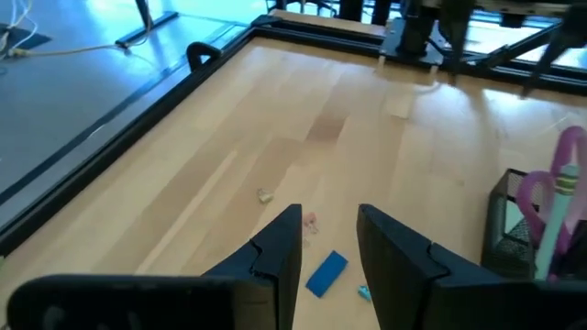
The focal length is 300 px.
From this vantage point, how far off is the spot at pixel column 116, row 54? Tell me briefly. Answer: I'd say 2452mm.
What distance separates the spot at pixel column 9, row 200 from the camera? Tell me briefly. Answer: I'd estimate 1409mm.
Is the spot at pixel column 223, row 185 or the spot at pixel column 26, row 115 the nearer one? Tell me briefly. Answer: Closer: the spot at pixel column 223, row 185
